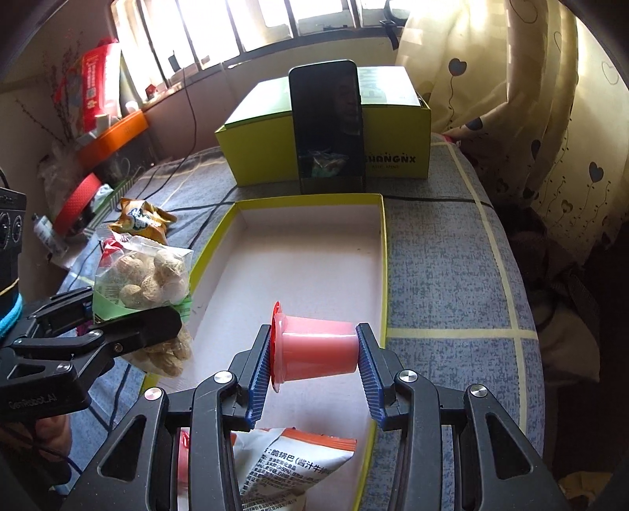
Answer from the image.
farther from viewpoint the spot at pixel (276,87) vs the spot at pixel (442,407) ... the spot at pixel (276,87)
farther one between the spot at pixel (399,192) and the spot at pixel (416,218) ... the spot at pixel (399,192)
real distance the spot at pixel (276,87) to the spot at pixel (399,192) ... 23.8 centimetres
